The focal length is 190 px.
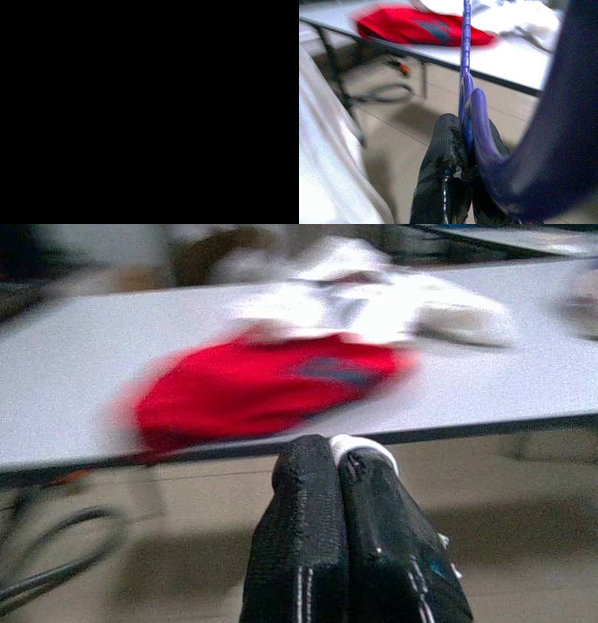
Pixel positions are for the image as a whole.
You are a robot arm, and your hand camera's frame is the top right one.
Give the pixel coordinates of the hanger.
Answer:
[465, 88]

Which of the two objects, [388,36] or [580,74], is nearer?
[580,74]

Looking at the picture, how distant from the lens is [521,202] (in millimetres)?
60

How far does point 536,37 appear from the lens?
466 mm

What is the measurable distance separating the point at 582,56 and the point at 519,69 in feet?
1.046

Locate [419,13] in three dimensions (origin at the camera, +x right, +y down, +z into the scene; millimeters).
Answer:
(-65, -217, 431)

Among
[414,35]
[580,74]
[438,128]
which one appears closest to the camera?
[580,74]

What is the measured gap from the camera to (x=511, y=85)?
0.333 metres

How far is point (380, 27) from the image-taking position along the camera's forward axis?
1.416ft

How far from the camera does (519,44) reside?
0.456 meters

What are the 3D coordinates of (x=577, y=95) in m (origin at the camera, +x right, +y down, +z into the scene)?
(0.035, -0.004, 0.051)

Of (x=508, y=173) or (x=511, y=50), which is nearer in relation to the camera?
(x=508, y=173)

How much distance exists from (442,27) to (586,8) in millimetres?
400

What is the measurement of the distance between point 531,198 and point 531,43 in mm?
486

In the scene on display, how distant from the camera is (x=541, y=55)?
1.350 ft

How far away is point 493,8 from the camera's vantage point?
1.616 feet

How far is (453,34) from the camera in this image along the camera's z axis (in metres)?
0.409

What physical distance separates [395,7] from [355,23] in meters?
0.099
